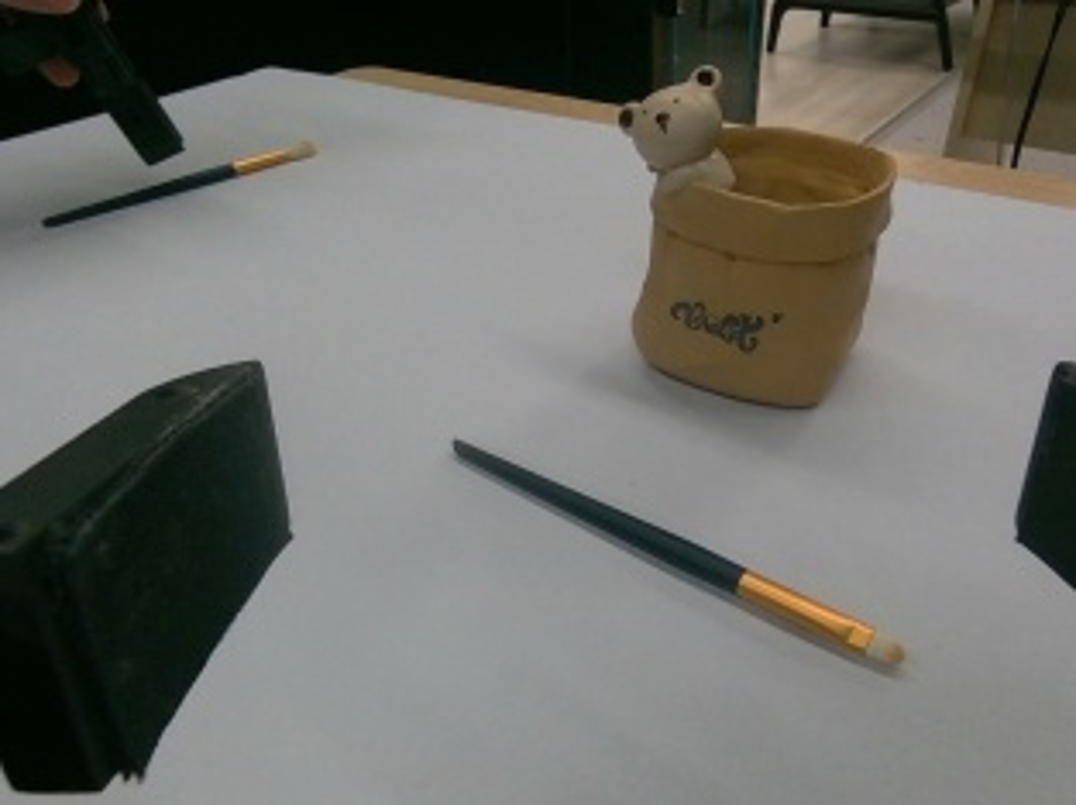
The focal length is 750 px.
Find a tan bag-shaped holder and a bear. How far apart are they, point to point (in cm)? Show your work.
Tan bag-shaped holder: at (761, 266), depth ≈ 23.3 cm
Bear: at (668, 125), depth ≈ 22.3 cm
Difference across the image ≈ 5.0 cm
Depth difference = 23.3 - 22.3 = 1.0 cm
Straight-line distance = √(difference across the image² + depth difference²) = √(5.0² + 1.0²) = 5.1 cm
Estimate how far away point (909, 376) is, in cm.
27.8
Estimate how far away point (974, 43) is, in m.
1.363
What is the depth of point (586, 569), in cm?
21.3
